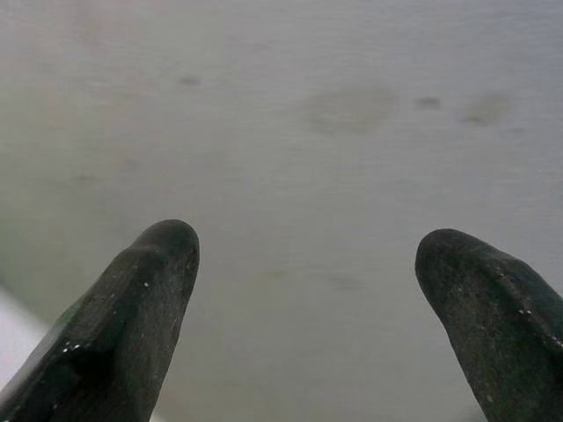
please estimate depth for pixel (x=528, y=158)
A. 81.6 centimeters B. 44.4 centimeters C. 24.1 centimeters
C
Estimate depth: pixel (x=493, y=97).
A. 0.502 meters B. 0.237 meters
B
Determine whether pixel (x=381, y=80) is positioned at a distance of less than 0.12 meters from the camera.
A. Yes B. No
B
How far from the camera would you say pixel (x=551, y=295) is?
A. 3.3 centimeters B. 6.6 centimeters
B
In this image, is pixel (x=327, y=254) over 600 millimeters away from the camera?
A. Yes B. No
B
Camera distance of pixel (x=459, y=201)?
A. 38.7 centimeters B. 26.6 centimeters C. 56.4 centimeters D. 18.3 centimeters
B
